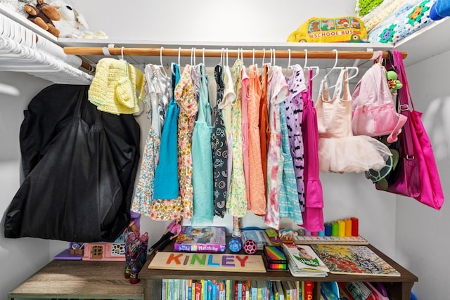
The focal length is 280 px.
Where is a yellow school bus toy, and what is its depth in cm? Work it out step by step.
Location: (330, 30)
Edges: (289, 35), (365, 29)
Apparent size = √((365 − 289)² + (35 − 29)²) = 76 px
True size ≈ 33.0 cm
Depth = focal length × true size / apparent size = 280 × 33.0 / 76 = 121.6 cm
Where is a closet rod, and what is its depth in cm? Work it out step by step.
Location: (218, 53)
Edges: (66, 50), (406, 55)
Apparent size = √((406 − 66)² + (55 − 50)²) = 340 px
True size ≈ 131.1 cm
Depth = focal length × true size / apparent size = 280 × 131.1 / 340 = 108.0 cm
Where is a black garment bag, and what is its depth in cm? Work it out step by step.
Location: (74, 171)
Edges: (64, 239), (85, 86)
Apparent size = √((85 − 64)² + (239 − 86)²) = 154 px
True size ≈ 68.9 cm
Depth = focal length × true size / apparent size = 280 × 68.9 / 154 = 125.3 cm
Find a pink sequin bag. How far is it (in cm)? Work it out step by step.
Location: (415, 153)
Edges: (396, 50), (425, 204)
Apparent size = √((425 − 396)² + (204 − 50)²) = 157 px
True size ≈ 56.4 cm
Depth = focal length × true size / apparent size = 280 × 56.4 / 157 = 100.6 cm
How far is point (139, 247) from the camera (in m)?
1.22
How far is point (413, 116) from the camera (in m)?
1.01
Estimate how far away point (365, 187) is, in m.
1.41
